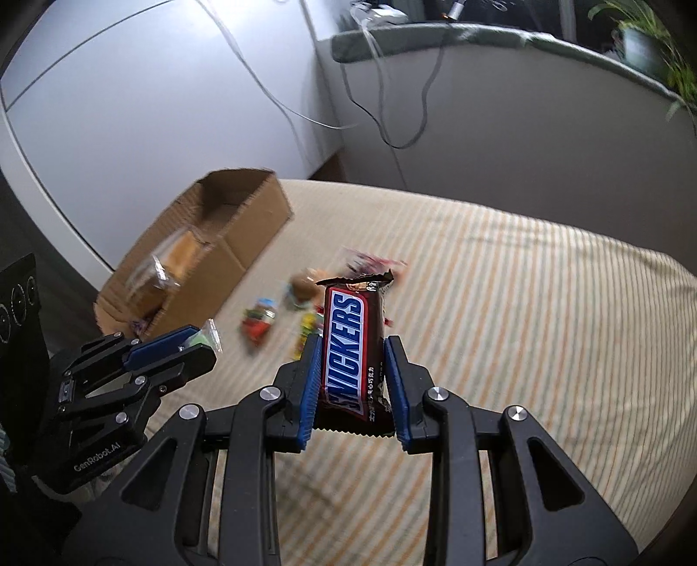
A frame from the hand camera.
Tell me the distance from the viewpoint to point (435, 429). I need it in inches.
That's 3 inches.
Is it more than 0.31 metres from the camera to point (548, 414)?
No
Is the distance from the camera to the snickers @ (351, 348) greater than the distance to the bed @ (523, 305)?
No
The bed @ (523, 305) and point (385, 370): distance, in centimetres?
Roughly 15 centimetres in a straight line.
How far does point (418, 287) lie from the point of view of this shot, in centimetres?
Close to 22 centimetres.
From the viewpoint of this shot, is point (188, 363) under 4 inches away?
No
